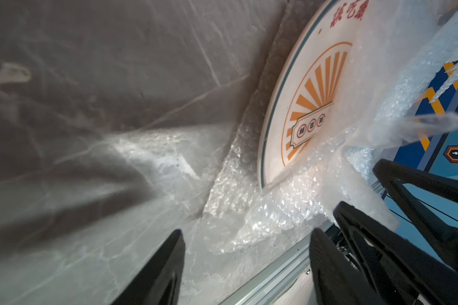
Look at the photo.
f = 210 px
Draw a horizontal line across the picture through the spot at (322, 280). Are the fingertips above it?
yes
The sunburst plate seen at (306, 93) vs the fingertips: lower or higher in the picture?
higher
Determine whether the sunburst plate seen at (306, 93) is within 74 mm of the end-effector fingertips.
no
